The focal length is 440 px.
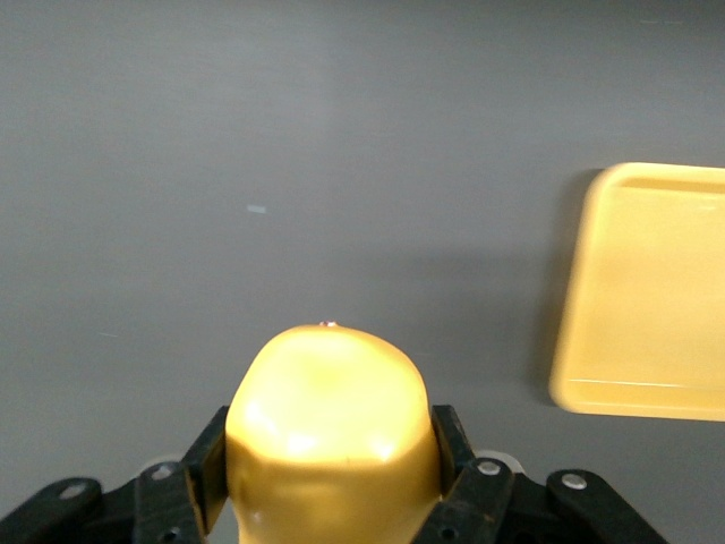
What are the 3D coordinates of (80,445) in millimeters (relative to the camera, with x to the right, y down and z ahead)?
(-335, 199, 511)

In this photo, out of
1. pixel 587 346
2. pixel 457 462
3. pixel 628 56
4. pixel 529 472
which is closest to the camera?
pixel 457 462

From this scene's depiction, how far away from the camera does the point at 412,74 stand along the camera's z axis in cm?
40.9

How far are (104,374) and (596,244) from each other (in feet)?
1.764

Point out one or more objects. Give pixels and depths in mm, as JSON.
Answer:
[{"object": "potato", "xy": [332, 426], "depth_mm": 134}]

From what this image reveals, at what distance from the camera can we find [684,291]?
0.454 metres

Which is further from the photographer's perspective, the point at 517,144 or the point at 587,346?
the point at 587,346

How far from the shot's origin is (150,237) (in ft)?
1.471

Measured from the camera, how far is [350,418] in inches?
5.39

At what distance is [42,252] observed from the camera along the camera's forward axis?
453 mm

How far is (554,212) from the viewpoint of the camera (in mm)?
440

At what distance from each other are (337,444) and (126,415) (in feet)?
1.539

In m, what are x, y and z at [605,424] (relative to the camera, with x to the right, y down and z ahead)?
(0.276, 0.170, 0.501)

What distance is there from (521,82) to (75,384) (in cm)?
57.0

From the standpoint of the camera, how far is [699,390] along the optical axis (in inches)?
18.98

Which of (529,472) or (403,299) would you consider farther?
(529,472)

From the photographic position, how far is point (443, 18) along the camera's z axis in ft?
1.302

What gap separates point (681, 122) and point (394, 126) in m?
0.276
